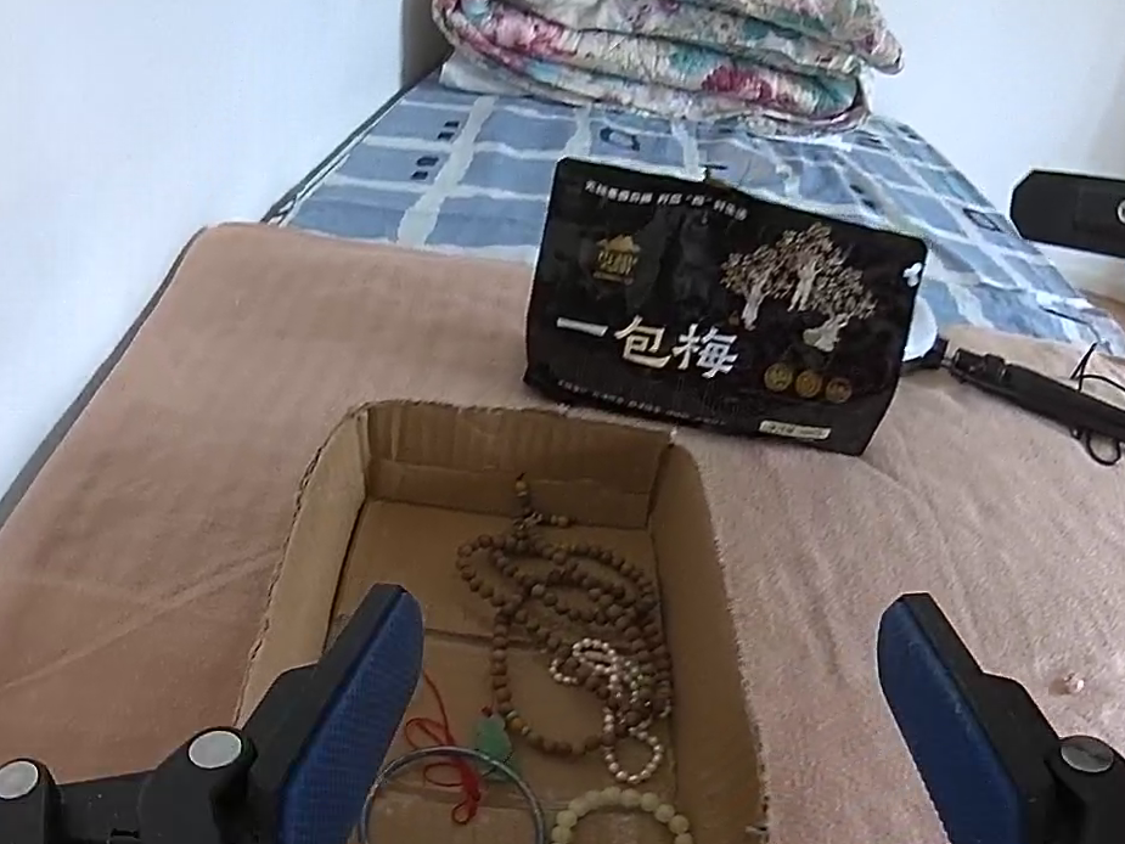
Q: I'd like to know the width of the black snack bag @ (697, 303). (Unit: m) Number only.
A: 0.147
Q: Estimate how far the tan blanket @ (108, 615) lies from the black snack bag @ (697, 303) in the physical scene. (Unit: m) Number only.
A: 0.373
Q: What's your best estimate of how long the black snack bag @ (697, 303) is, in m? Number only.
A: 0.235
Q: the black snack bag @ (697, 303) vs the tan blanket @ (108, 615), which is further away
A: black snack bag
